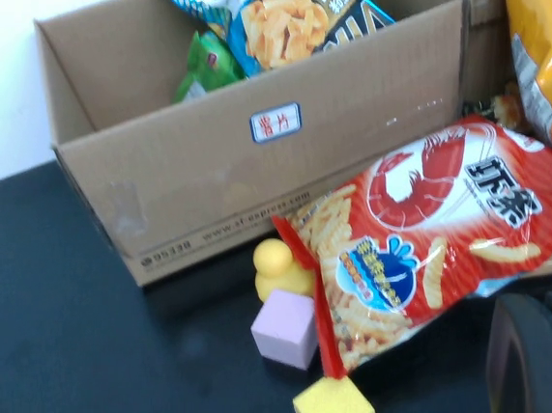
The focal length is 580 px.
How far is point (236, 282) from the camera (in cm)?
47.5
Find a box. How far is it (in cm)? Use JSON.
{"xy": [194, 192], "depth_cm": 43.6}
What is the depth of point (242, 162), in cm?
43.6
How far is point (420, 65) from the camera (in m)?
0.450
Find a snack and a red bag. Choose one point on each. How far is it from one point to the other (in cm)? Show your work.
Snack: pixel (276, 8), depth ≈ 49.6 cm
Red bag: pixel (435, 240), depth ≈ 36.8 cm
Difference in the image plane ≈ 21.5 cm
Depth difference = 49.6 − 36.8 = 12.8 cm
Distance = √(difference in the image plane² + depth difference²) = √(21.5² + 12.8²) = 25.0 cm
